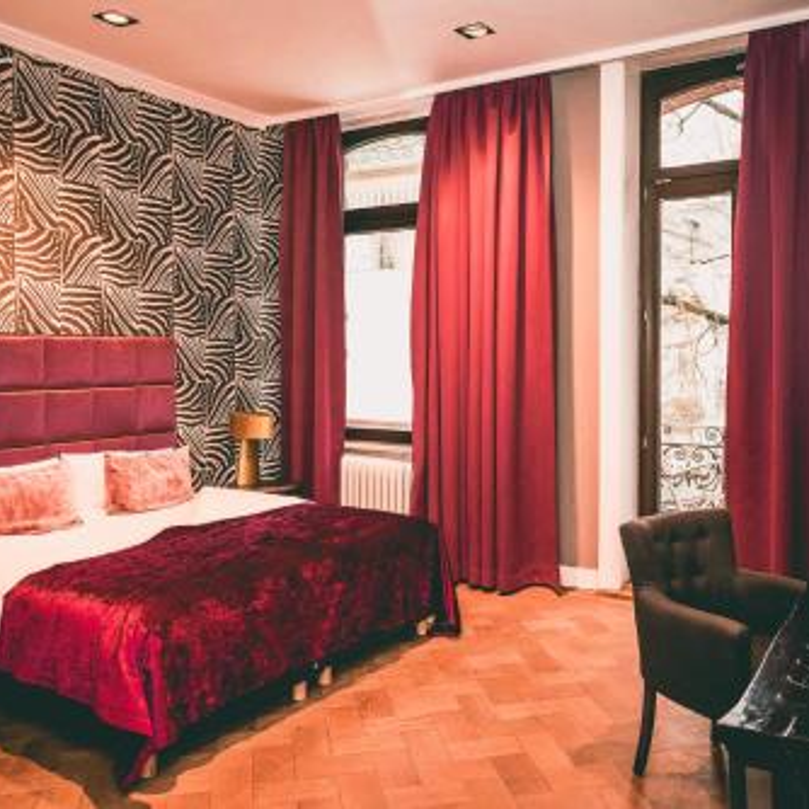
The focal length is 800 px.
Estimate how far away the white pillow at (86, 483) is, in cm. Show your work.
Edges: (83, 452), (85, 522)
Actual size ≈ 36.2 cm
Size in pixels = sqrt((85 - 83)^2 + (522 - 452)^2) = 70 px
Depth = focal length * actual size / size in pixels = 800 * 36.2 / 70 = 413.7 cm
